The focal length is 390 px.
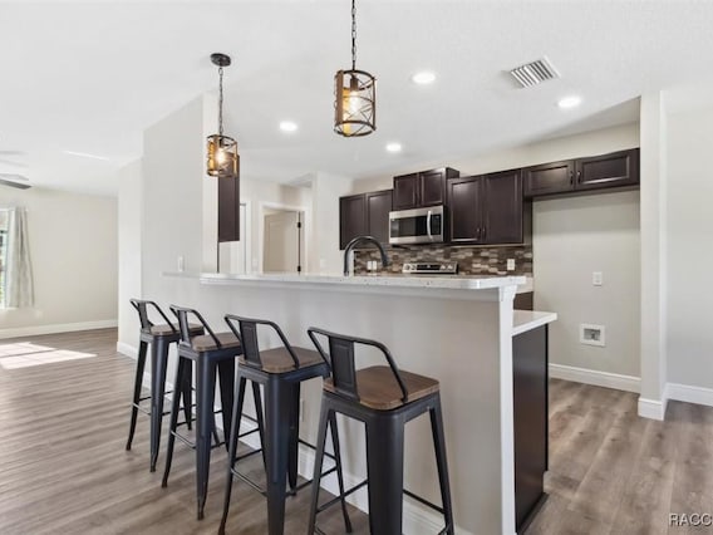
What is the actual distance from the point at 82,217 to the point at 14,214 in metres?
0.96

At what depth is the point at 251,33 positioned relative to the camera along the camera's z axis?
2203mm

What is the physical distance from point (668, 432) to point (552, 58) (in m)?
2.64

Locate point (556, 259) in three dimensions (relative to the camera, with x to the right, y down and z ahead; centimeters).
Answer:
(209, -9, 407)

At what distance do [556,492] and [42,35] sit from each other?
12.4 ft

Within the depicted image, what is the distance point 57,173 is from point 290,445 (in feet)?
19.3

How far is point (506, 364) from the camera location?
1.49 m

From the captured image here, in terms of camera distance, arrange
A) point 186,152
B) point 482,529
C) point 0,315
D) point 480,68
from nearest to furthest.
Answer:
point 482,529 < point 480,68 < point 186,152 < point 0,315

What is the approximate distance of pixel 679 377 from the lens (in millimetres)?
3358

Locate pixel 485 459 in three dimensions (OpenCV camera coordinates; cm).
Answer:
(50, 74, 151)

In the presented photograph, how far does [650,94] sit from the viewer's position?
2.93 metres

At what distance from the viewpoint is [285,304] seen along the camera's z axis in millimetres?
2296

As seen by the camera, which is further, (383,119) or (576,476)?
(383,119)

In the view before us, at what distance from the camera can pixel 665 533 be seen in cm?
169

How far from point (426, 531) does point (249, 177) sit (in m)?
5.22

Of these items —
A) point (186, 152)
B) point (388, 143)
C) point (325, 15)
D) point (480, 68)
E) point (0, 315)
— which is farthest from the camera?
point (0, 315)

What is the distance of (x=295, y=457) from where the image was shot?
208 centimetres

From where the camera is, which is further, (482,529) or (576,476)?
(576,476)

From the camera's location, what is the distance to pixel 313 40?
89.0 inches

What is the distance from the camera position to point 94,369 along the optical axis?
4512 mm

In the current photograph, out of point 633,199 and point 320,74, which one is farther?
point 633,199

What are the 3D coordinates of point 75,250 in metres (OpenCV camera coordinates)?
(-5.07, -0.31, 7.15)

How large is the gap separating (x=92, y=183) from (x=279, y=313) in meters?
5.82
